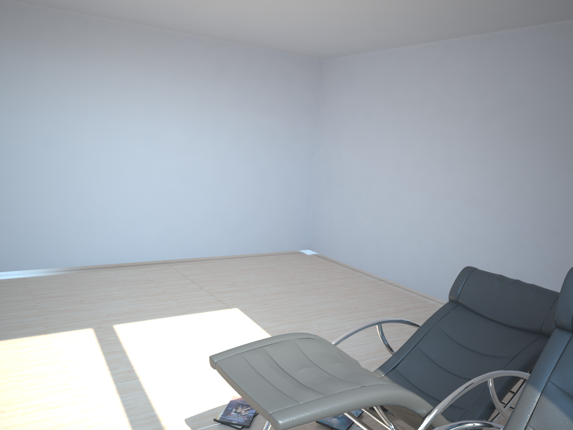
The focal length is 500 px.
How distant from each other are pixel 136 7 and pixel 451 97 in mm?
3482

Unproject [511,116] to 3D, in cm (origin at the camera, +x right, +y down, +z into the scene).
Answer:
(222, -97, 489)

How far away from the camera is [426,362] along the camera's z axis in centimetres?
292

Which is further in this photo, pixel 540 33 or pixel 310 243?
pixel 310 243

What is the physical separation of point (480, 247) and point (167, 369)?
3413 mm

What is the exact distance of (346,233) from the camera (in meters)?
7.03

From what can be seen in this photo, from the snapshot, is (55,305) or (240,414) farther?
(55,305)

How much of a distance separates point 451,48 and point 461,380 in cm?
397

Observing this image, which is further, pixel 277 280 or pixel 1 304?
pixel 277 280

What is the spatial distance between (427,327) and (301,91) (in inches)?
193

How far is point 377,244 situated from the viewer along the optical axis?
6.51 metres

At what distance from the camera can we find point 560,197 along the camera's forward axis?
4.51m

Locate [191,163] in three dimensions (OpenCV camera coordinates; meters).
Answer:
(-1.25, -0.68, 6.51)

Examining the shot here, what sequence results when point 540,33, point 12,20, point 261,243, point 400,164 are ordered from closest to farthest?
point 540,33 → point 12,20 → point 400,164 → point 261,243

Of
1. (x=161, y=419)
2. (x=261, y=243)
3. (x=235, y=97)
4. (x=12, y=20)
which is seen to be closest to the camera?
(x=161, y=419)

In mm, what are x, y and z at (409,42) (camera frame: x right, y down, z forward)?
(1437, -2010, 5779)

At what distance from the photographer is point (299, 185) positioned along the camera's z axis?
24.6ft

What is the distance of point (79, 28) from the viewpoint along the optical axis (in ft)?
18.2

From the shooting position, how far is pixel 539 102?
4.66m

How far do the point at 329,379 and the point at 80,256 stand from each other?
464 cm

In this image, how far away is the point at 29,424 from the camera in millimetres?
2829

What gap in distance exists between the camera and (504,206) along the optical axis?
4975mm

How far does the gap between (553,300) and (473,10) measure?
2.73 m
